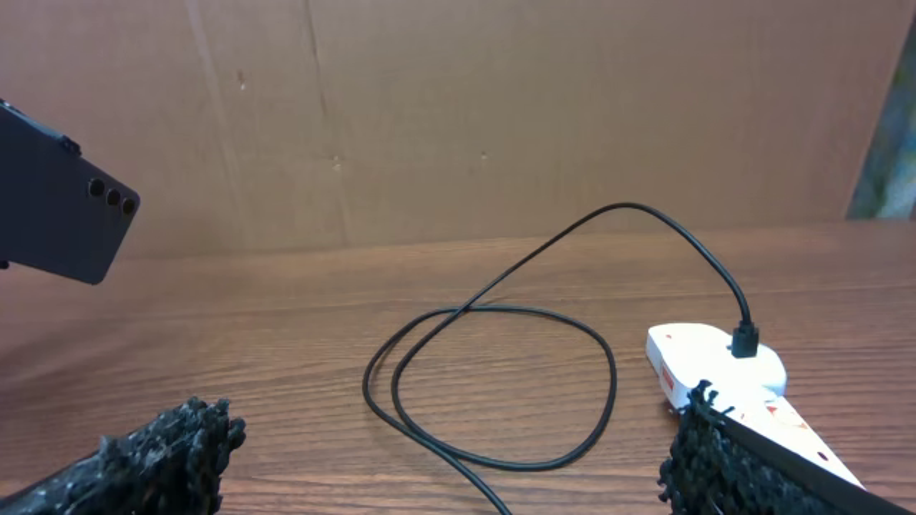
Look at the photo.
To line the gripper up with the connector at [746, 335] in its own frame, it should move 18.3 centimeters right and 9.5 centimeters down.
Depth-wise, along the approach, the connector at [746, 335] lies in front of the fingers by 17.2 centimeters.
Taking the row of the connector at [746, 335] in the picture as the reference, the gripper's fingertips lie below it.
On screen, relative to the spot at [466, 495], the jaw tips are higher.
